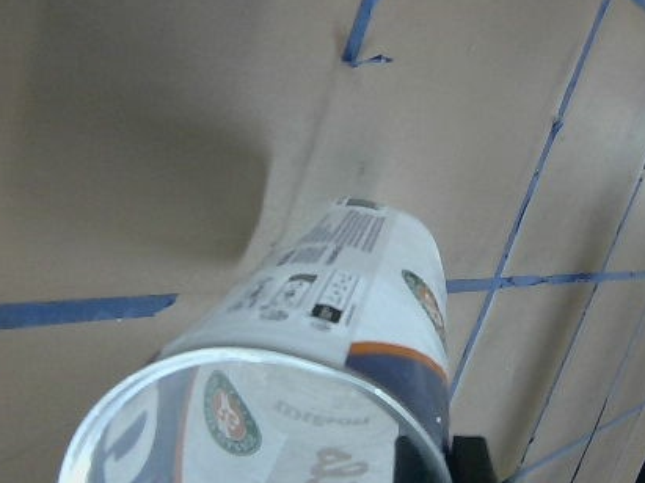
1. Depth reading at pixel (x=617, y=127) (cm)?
It's about 60.5 cm away.
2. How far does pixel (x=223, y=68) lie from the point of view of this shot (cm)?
Roughly 28.8 cm.
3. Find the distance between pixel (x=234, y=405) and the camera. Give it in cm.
About 21.2 cm from the camera.
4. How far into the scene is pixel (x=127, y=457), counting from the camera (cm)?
Looks like 17.8 cm.
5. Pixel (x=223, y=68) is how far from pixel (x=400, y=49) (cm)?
The distance is about 10.9 cm.
